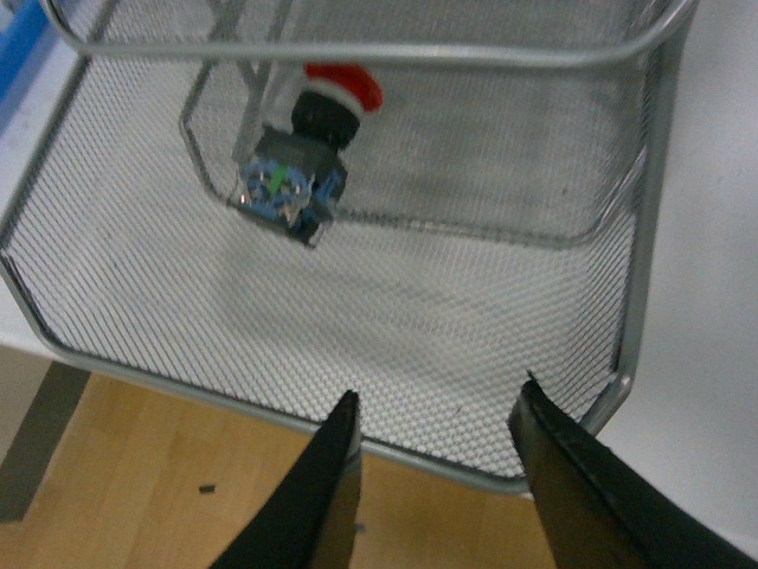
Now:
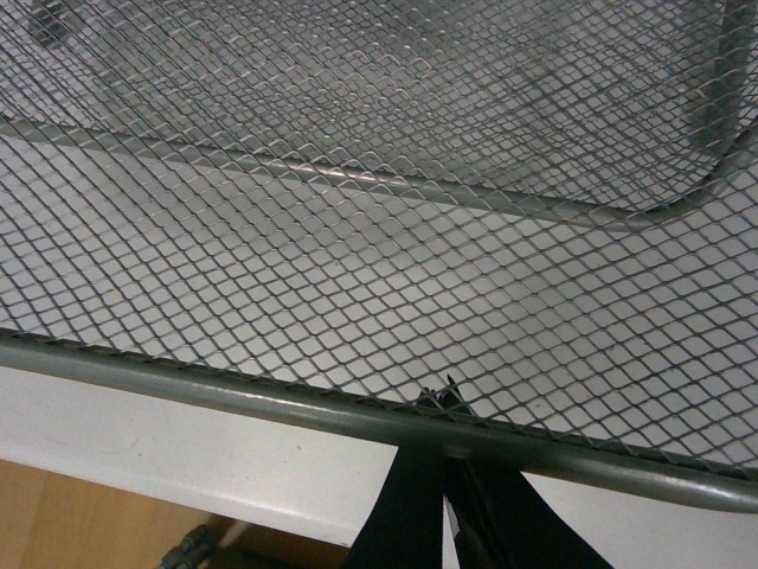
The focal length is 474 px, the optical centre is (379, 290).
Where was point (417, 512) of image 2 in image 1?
on the gripper
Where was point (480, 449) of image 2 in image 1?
on the gripper
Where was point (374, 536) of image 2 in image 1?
on the gripper
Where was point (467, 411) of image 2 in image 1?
on the gripper
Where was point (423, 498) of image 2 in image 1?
on the gripper
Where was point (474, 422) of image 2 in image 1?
on the gripper
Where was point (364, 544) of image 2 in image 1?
on the gripper
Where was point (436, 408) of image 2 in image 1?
on the gripper
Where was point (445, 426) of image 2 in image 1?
on the gripper
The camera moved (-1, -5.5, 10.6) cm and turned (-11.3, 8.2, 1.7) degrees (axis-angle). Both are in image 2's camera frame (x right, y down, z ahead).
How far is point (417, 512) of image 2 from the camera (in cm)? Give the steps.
Match in image 1: it moves with the camera, so can't triangulate
Estimated depth ≈ 6.6 cm
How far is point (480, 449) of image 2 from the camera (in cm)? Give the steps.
Match in image 1: it moves with the camera, so can't triangulate
Estimated depth ≈ 7.5 cm
